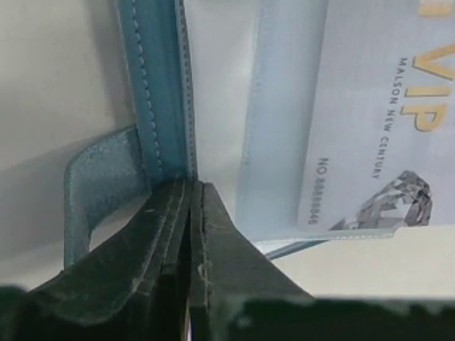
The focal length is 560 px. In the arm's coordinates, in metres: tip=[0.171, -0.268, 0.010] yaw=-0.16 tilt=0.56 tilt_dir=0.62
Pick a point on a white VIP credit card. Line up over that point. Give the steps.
White VIP credit card: at (414, 94)
Going straight down, the gripper lands at: (187, 185)
Error right in the image ≈ 0.055 m
Error up in the image ≈ 0.025 m
Image right, in the arm's axes = (cos(yaw), sin(yaw)) = (cos(-0.16), sin(-0.16)) = (0.987, -0.159)
Image up, in the arm's axes = (-sin(yaw), cos(yaw)) = (0.159, 0.987)
Move = error right × image right + error up × image up = 0.055 × (0.987, -0.159) + 0.025 × (0.159, 0.987) = (0.058, 0.016) m
New position = tip + move = (0.171, -0.268) + (0.058, 0.016) = (0.229, -0.252) m
Length of the move = √(0.058² + 0.016²) = 0.060 m
Already lined up (within 0.02 m)? 0.060 ≥ 0.02, so no
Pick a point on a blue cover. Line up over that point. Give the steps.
Blue cover: at (151, 51)
Going straight down, the gripper lands at: (187, 185)
Error right in the image ≈ -0.010 m
Error up in the image ≈ 0.042 m
Image right, in the arm's axes = (cos(yaw), sin(yaw)) = (cos(-0.16), sin(-0.16)) = (0.987, -0.159)
Image up, in the arm's axes = (-sin(yaw), cos(yaw)) = (0.159, 0.987)
Move = error right × image right + error up × image up = -0.010 × (0.987, -0.159) + 0.042 × (0.159, 0.987) = (-0.003, 0.043) m
New position = tip + move = (0.171, -0.268) + (-0.003, 0.043) = (0.168, -0.225) m
Length of the move = √((-0.003)² + 0.043²) = 0.043 m
Already lined up (within 0.02 m)? 0.043 ≥ 0.02, so no
